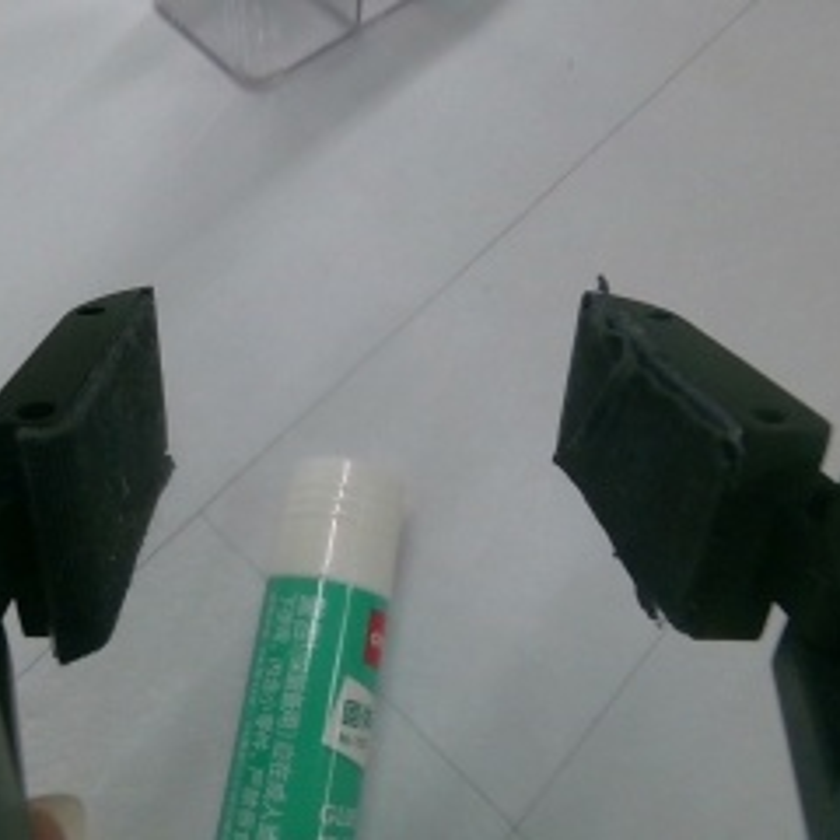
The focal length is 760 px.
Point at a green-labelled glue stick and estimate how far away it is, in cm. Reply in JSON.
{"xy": [292, 799], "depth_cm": 12.9}
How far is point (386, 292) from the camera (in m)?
0.201
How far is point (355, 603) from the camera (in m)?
0.144
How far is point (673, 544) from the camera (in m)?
0.086
